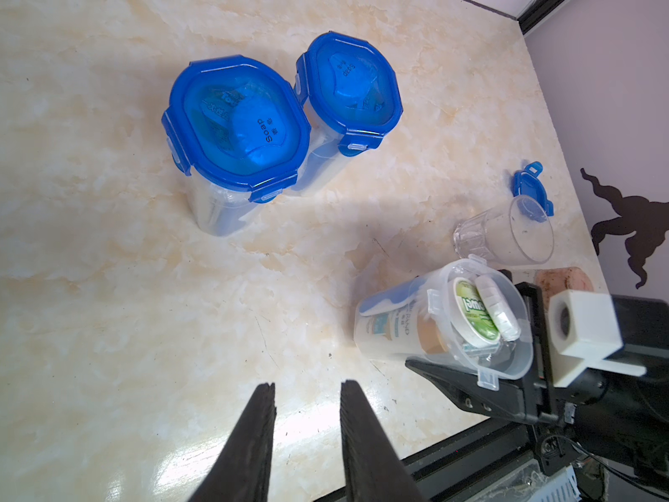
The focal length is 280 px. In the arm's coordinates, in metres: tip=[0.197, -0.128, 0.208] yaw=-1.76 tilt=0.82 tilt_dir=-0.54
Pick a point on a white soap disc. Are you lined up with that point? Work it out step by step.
White soap disc: pixel (492, 310)
Going straight down, the gripper lands at: (234, 354)
Gap right in the image ≈ 0.160 m
Gap up in the image ≈ 0.034 m
Image right, in the arm's axes = (cos(yaw), sin(yaw)) = (cos(-1.76), sin(-1.76)) = (-0.188, -0.982)
Image up, in the arm's axes = (-sin(yaw), cos(yaw)) = (0.982, -0.188)
Move = gap right · image right + gap up · image up = 0.160 · (-0.188, -0.982) + 0.034 · (0.982, -0.188) = (0.003, -0.164) m
Target = tip + move = (0.197, -0.128) + (0.003, -0.164) = (0.200, -0.292) m
Distance to move = √(0.003² + (-0.164)²) = 0.164 m
Lined up (within 0.02 m)? 0.164 ≥ 0.02, so no
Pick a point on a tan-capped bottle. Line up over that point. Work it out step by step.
Tan-capped bottle: pixel (427, 333)
Going straight down, the gripper lands at: (234, 354)
Gap right in the image ≈ 0.129 m
Gap up in the image ≈ 0.020 m
Image right, in the arm's axes = (cos(yaw), sin(yaw)) = (cos(-1.76), sin(-1.76)) = (-0.188, -0.982)
Image up, in the arm's axes = (-sin(yaw), cos(yaw)) = (0.982, -0.188)
Move = gap right · image right + gap up · image up = 0.129 · (-0.188, -0.982) + 0.020 · (0.982, -0.188) = (-0.005, -0.130) m
Target = tip + move = (0.197, -0.128) + (-0.005, -0.130) = (0.192, -0.258) m
Distance to move = √((-0.005)² + (-0.130)²) = 0.130 m
Already lined up (within 0.02 m)? 0.130 ≥ 0.02, so no
